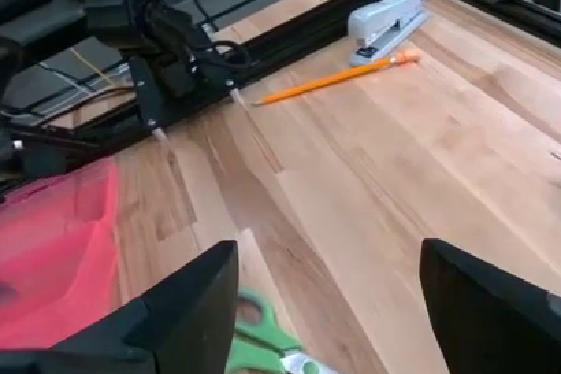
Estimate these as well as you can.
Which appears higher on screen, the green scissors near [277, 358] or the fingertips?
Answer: the fingertips
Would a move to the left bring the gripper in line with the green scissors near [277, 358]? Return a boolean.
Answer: true
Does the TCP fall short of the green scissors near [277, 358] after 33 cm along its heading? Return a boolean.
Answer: false
